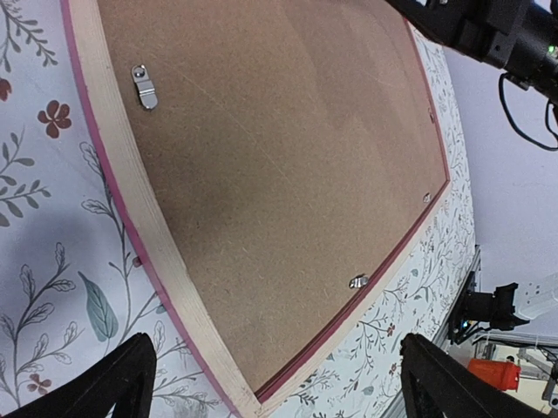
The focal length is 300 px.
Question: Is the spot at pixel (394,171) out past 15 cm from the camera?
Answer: yes

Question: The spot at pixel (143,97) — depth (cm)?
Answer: 12.1

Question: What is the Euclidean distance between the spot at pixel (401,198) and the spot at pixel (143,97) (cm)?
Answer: 25.9

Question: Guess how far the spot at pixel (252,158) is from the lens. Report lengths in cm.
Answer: 16.3

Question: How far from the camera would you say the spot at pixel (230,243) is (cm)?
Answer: 15.3

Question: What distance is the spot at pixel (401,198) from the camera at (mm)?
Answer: 291

